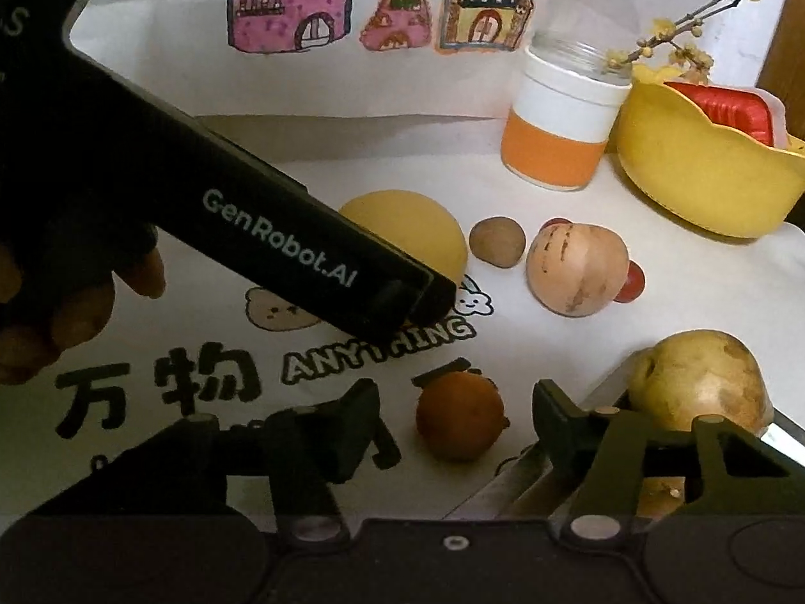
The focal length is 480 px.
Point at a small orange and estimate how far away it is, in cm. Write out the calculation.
Pixel: (459, 413)
Edges: (441, 376), (480, 455)
Size in pixels = √((480 − 441)² + (455 − 376)²) = 88 px
Actual size ≈ 3.0 cm
Depth = focal length × actual size ÷ size in pixels = 480 × 3.0 ÷ 88 = 16.4 cm
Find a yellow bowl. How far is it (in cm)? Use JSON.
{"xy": [719, 179], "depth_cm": 30.7}
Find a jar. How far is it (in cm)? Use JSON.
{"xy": [566, 107], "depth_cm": 31.0}
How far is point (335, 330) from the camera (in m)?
0.196
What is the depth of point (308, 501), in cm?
6.2
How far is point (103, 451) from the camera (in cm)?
12.2
